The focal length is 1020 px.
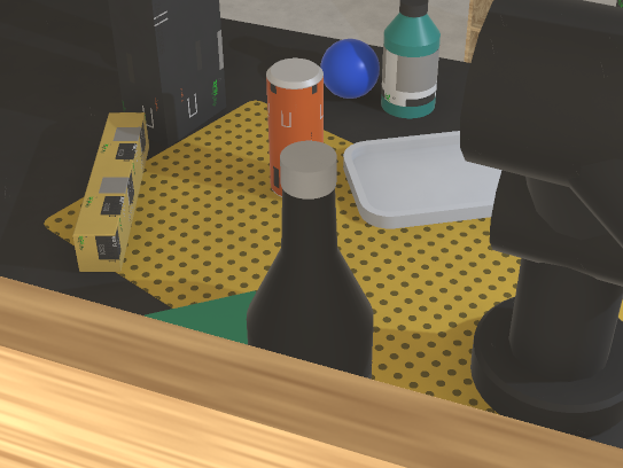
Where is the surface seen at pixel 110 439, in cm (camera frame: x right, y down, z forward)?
(-4.6, 4.7, 23.6)

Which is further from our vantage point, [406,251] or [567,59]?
[406,251]

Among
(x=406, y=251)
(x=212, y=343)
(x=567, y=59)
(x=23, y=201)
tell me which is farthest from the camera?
(x=23, y=201)

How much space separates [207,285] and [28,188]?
0.242 m

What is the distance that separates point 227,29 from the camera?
1.298 metres

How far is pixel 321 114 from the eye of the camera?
965 mm

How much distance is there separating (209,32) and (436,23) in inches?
64.33

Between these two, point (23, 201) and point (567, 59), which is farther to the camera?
point (23, 201)

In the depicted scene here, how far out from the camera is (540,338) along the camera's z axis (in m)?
0.756

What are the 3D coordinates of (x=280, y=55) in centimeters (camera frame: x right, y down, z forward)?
(-3.8, -21.7, 124.3)

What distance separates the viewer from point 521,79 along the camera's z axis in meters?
0.521

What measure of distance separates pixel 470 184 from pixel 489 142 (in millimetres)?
485

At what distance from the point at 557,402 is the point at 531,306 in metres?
0.074

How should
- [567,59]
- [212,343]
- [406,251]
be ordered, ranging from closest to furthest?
[212,343] < [567,59] < [406,251]

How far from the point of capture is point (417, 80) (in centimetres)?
110.0

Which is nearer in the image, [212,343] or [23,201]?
[212,343]

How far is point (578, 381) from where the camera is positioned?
0.772 m

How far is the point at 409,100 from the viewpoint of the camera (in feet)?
3.657

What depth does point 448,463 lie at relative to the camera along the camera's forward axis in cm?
20.3

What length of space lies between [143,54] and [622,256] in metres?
0.555

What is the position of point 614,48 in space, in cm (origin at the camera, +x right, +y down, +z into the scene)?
(15.2, -9.3, 51.0)

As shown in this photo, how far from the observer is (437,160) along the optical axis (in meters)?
1.060

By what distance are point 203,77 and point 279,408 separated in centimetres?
90.8
